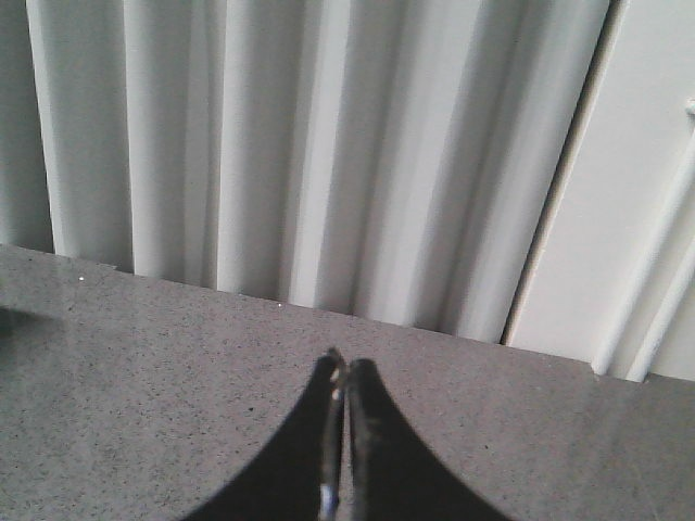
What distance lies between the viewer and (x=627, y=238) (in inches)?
25.04

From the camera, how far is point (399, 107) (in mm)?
646

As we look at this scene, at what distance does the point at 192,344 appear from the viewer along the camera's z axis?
64.2 centimetres

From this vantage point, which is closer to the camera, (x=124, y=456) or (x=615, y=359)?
(x=124, y=456)

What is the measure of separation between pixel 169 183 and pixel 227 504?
694 mm

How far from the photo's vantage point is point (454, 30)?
22.96 inches

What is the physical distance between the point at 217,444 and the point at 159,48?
44.9 centimetres

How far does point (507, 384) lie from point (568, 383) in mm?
83

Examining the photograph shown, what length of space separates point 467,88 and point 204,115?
327mm

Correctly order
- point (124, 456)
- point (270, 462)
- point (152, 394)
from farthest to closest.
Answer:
1. point (152, 394)
2. point (124, 456)
3. point (270, 462)

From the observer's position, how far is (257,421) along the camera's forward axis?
0.548m

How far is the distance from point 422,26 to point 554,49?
14.5cm

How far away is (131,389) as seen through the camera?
56.4cm

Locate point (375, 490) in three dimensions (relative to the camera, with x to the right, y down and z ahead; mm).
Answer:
(3, 30, 67)

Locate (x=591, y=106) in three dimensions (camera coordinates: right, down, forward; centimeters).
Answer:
(26.6, -15.7, 59.4)

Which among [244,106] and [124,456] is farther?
[244,106]

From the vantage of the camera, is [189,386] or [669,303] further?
[669,303]

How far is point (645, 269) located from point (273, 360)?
17.89 inches

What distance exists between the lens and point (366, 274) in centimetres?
74.8

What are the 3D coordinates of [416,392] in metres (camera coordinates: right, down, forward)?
(0.075, 0.167, 0.620)

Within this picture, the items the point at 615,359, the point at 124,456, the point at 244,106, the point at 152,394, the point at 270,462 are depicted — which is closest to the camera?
the point at 270,462

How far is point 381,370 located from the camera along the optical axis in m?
0.648

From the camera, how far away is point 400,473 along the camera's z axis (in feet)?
0.233
